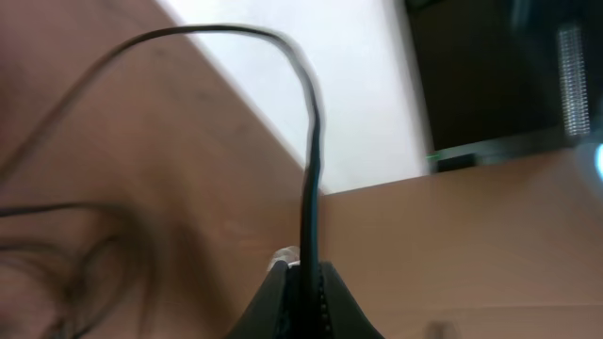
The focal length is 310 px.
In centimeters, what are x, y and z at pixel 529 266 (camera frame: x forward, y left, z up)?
(79.1, -59.1, -25.4)

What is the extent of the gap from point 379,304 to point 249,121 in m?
0.65

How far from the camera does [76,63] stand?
1.243ft

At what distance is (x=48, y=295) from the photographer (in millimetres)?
311

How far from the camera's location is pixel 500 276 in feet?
2.65

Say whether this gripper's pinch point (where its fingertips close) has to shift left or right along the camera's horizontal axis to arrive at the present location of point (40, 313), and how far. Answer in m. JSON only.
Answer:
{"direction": "left", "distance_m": 0.261}

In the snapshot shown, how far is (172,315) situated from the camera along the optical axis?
0.44m

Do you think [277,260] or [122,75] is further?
[277,260]

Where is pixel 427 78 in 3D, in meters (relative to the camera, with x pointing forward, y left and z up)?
(0.822, -0.333, 0.246)

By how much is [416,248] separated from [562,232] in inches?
14.51

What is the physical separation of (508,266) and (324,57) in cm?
72.6

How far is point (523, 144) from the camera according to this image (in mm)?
963

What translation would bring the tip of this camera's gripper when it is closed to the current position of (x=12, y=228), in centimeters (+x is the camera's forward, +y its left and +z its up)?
(19.9, 28.1, -2.3)

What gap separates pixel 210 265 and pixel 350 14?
51.2 centimetres

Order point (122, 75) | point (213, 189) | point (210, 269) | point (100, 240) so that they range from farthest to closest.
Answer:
point (213, 189) → point (210, 269) → point (122, 75) → point (100, 240)

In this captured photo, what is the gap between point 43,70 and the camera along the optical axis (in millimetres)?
343

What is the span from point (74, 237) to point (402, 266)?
0.84 metres

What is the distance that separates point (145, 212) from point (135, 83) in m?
0.19

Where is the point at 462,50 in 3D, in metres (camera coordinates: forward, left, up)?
(0.764, -0.399, 0.301)

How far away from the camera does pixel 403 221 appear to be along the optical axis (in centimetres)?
99.0

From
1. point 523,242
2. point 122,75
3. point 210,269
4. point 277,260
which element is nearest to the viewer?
point 122,75

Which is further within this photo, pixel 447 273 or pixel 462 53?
pixel 447 273

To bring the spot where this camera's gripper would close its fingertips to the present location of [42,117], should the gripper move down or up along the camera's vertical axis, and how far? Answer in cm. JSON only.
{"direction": "up", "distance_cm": 9.2}

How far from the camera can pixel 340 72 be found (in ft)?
2.19

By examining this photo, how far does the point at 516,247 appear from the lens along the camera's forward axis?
0.82 metres

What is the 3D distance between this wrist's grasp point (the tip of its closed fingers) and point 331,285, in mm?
23

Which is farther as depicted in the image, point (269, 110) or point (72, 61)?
point (269, 110)
